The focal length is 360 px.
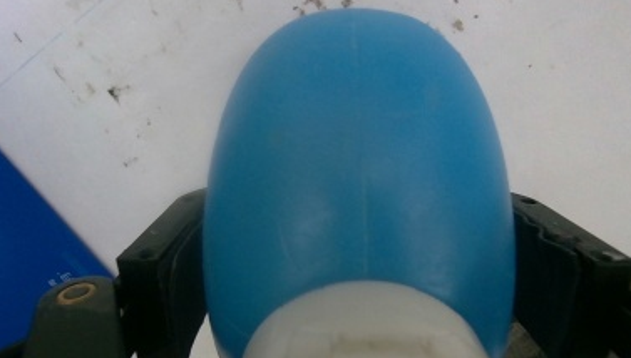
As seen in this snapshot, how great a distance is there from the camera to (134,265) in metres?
0.070

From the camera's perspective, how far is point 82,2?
0.643 ft

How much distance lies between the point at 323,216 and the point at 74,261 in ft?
0.744

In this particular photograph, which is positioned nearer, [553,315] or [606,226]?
[553,315]

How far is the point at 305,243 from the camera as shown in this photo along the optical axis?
66 mm

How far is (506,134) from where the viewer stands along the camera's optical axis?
0.685 ft

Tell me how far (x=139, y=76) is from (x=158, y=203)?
0.255ft

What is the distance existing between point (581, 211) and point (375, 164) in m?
0.218

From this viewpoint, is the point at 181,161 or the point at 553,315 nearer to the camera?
the point at 553,315

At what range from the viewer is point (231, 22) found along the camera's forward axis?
196mm

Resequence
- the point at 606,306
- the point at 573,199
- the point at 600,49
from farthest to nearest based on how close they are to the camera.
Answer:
the point at 573,199 > the point at 600,49 > the point at 606,306

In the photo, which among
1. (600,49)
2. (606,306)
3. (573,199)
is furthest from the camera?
(573,199)

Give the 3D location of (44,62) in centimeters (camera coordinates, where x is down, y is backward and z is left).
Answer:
(-6.6, -20.6, 15.5)

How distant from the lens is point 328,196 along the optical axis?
6.8 cm

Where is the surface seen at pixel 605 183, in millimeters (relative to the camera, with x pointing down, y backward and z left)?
(3, -216, -173)

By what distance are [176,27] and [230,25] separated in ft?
0.097

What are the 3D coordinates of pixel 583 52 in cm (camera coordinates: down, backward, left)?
(-6.8, -19.5, -14.4)

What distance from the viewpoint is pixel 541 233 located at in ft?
0.264

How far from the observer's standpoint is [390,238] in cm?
6.5

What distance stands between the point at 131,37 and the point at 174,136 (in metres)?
0.058

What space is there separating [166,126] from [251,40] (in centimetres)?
7.1

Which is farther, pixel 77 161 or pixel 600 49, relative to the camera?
pixel 77 161

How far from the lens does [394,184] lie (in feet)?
0.222
